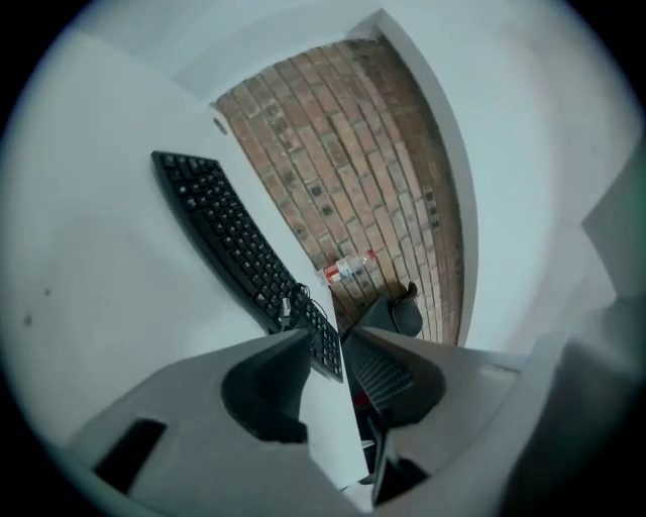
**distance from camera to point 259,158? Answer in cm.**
49.9 cm

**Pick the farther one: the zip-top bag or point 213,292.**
I can't see the zip-top bag here.

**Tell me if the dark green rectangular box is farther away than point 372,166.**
I don't see a dark green rectangular box.

